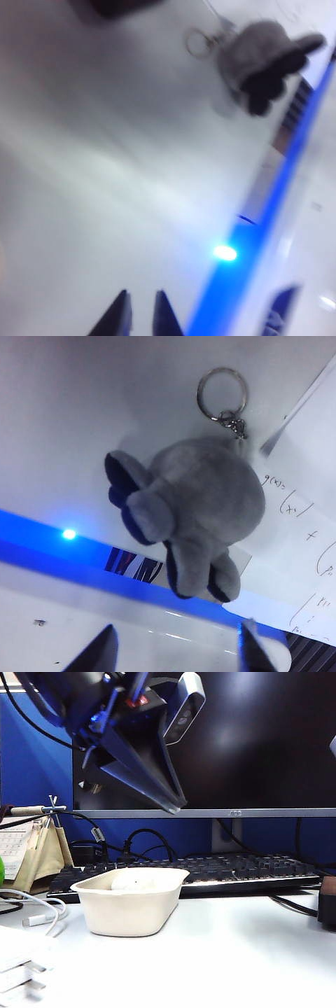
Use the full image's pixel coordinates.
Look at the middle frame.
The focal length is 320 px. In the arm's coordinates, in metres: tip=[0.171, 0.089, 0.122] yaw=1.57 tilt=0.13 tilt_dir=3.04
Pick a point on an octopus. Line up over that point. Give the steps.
Octopus: pixel (199, 505)
Where the gripper would land: (182, 580)
Offset right in the image ≈ 0.006 m
Offset up in the image ≈ 0.021 m
Image right, in the arm's axes = (cos(yaw), sin(yaw)) = (cos(1.57), sin(1.57)) = (0.001, 1.000)
Image up, in the arm's axes = (-sin(yaw), cos(yaw)) = (-1.000, 0.001)
Move = offset right × image right + offset up × image up = 0.006 × (0.001, 1.000) + 0.021 × (-1.000, 0.001) = (-0.021, 0.006) m
New position = tip + move = (0.171, 0.089) + (-0.021, 0.006) = (0.150, 0.095) m
Distance to move = √((-0.021)² + 0.006²) = 0.022 m
Lined up before the move (within 0.02 m)? 0.022 ≥ 0.02, so no
